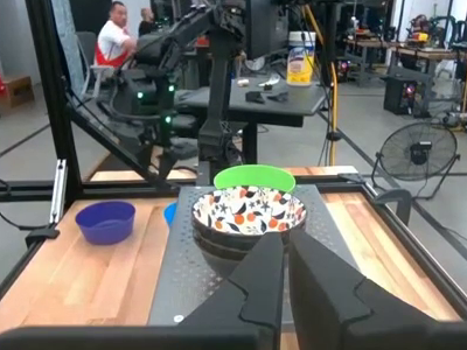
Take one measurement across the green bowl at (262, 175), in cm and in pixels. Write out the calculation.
Real size ≈ 12.1 cm
Opposite edges: (217, 175), (294, 179)
Size in the image = sqrt((294 - 217)^2 + (179 - 175)^2) = 77 px
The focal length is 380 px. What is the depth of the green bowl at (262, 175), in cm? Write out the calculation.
Distance from the camera = focal length * real size / size in the image = 380 * 12.1 / 77 = 59.7 cm
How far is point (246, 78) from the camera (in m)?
1.715
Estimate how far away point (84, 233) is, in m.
0.739
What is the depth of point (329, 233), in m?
0.511
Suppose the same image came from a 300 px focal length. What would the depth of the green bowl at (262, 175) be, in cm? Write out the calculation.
Distance from the camera = focal length * real size / size in the image = 300 * 12.1 / 77 = 47.1 cm
